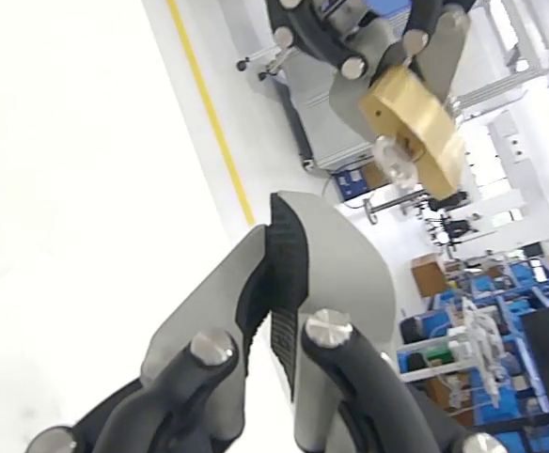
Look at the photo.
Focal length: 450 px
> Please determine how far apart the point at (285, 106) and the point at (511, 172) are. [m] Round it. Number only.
4.1
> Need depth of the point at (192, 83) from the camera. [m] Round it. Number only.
2.4
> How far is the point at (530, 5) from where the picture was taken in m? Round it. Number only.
3.1
